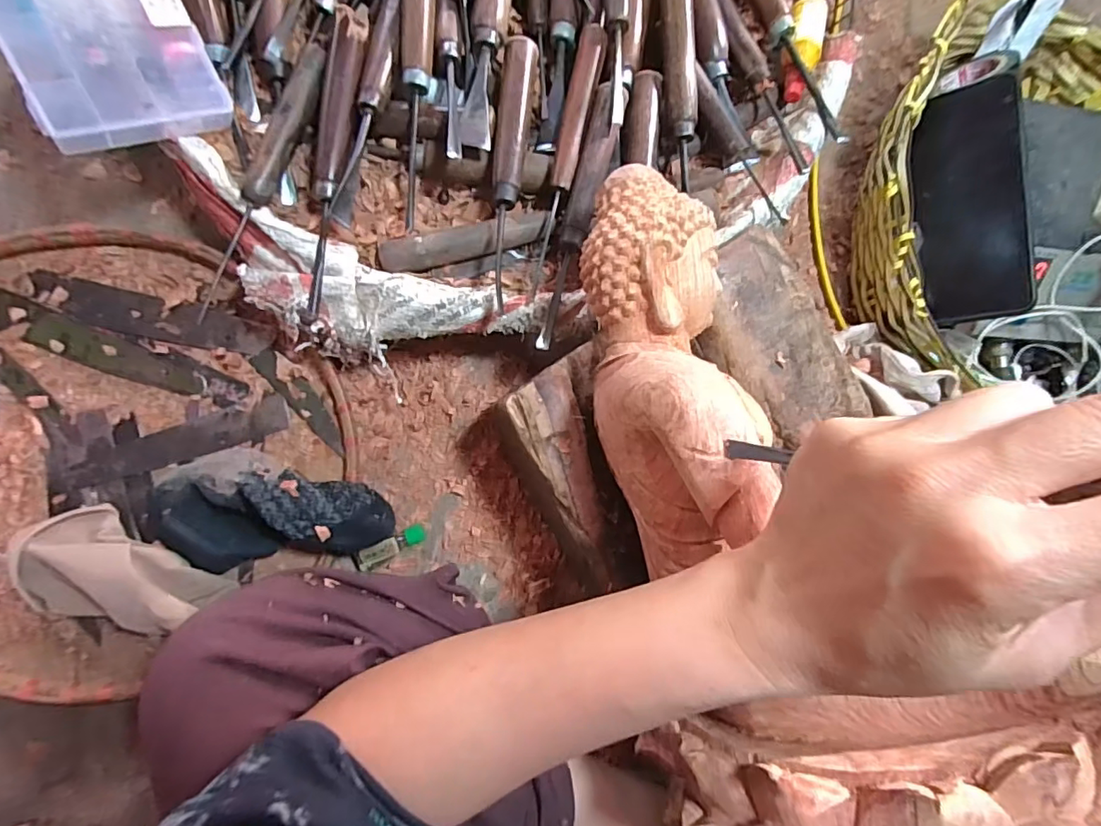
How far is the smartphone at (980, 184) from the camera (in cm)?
36.0
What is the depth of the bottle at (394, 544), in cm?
37.2
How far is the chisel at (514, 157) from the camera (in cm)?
32.7
